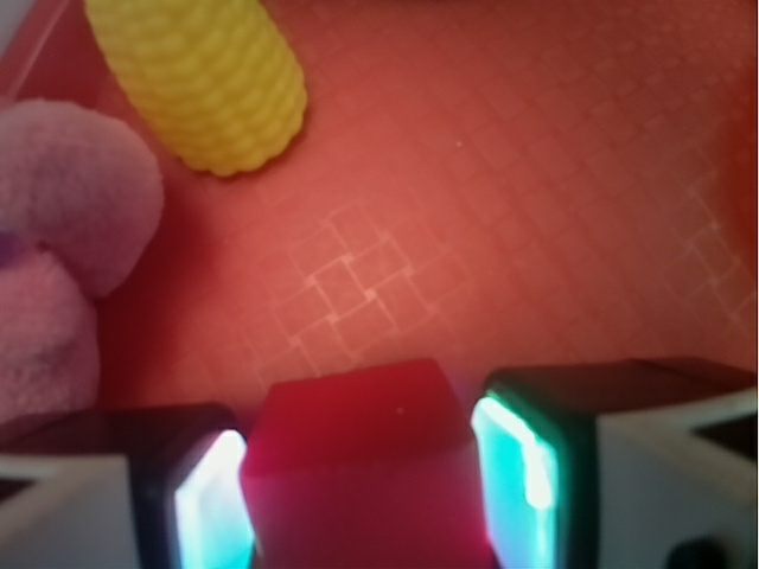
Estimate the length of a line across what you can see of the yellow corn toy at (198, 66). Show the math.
Real size ≈ 2.8 cm
Opposite edges: (135, 107), (272, 21)
Size in pixels = √((272 - 135)² + (107 - 21)²) = 162 px
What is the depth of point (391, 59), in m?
0.085
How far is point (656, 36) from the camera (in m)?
0.083
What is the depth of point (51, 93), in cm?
8.2
